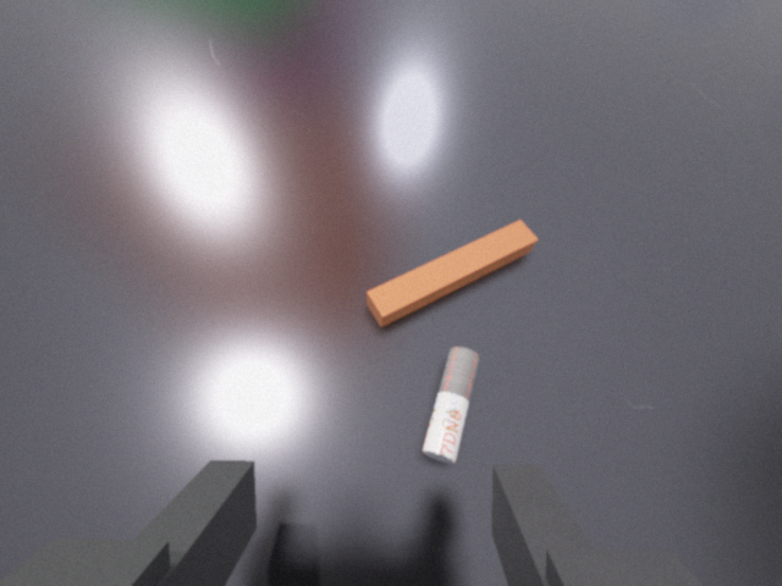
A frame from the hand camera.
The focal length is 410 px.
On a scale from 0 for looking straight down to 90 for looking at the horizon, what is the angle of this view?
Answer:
approximately 30 degrees
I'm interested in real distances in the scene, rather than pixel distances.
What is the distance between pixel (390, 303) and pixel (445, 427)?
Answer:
approximately 0.06 m
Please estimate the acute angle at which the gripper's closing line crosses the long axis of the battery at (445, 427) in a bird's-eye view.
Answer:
approximately 73 degrees
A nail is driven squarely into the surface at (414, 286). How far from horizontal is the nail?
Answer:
approximately 90 degrees
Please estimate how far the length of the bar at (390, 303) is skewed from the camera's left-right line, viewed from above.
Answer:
approximately 31 degrees
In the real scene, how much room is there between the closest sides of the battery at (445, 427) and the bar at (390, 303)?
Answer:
approximately 0.03 m
